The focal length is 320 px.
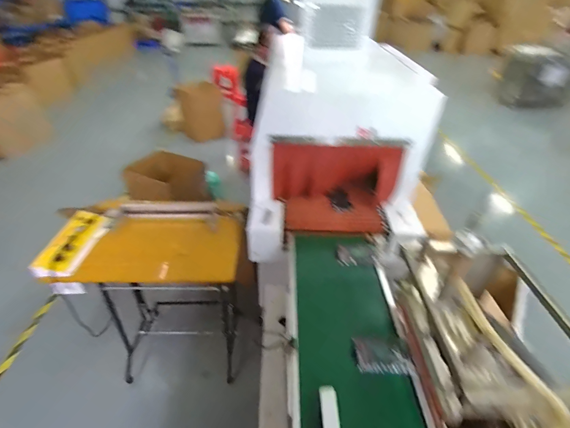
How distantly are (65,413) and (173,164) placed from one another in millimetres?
1370

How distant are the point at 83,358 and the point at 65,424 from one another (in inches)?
9.97

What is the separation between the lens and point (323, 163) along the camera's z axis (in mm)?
1233

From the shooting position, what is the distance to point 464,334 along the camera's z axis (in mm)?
628

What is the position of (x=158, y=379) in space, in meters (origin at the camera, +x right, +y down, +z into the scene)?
(-0.587, 0.767, 1.497)

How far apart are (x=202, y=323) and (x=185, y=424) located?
16.89 inches

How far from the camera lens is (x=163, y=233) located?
50.67 inches

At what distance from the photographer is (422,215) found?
1644 mm

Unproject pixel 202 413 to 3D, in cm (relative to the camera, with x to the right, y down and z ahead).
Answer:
(-37.3, 89.9, 145.8)

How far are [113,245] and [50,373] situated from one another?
663 mm

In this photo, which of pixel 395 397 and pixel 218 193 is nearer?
pixel 395 397

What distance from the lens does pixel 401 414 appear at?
0.70 meters

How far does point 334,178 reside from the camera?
1256 mm

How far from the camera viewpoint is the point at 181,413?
1.45 metres

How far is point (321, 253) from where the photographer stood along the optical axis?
1.24m

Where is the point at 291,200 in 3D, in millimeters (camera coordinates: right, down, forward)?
(26, -54, 1297)

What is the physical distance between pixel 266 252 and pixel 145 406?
0.93 metres

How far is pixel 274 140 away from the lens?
3.858ft

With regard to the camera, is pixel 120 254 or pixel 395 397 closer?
pixel 395 397

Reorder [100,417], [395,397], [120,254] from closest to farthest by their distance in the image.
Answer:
[395,397]
[120,254]
[100,417]

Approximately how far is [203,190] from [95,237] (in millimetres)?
1042

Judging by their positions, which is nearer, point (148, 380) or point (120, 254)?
point (120, 254)

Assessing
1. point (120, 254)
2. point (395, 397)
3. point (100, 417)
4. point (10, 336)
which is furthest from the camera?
point (10, 336)
